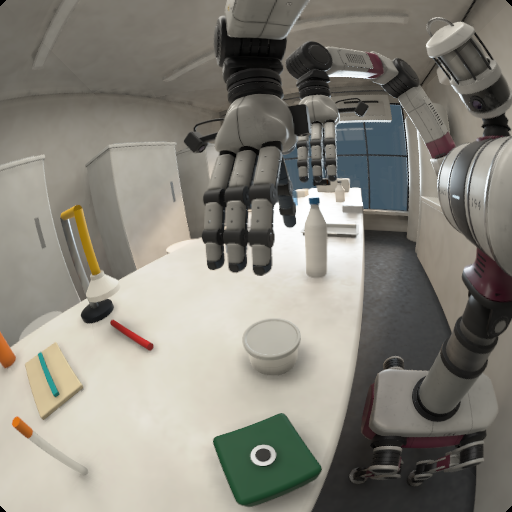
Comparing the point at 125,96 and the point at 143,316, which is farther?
the point at 125,96

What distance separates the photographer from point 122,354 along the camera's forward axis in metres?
0.408

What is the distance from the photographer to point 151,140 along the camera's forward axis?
117.67 inches

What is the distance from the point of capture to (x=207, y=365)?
382 millimetres

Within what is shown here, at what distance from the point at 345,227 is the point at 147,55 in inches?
112.39

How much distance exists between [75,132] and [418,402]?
12.597 feet

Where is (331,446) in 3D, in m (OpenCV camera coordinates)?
(0.104, 0.263, 0.202)

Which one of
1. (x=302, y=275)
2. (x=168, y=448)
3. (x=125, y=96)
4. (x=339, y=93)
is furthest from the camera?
(x=339, y=93)

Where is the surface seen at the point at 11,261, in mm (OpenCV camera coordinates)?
(-1905, 43, 891)

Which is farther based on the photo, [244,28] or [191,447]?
[191,447]

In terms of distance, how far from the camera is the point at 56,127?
5.038 ft

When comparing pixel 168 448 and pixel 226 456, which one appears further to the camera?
pixel 168 448

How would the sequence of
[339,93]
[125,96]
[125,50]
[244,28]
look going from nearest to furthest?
1. [244,28]
2. [125,50]
3. [125,96]
4. [339,93]

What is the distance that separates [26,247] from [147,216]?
1.365m

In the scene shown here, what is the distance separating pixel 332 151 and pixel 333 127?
0.050m

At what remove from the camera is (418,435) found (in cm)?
34.8

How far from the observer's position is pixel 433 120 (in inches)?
13.53

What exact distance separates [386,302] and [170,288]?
1.930m

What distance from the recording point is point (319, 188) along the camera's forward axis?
306.3 centimetres

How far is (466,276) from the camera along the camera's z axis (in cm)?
32.5

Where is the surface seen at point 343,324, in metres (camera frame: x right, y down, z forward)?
(0.198, 0.155, 0.445)

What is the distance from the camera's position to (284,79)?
2895 millimetres

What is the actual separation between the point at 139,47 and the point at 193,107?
253.1cm
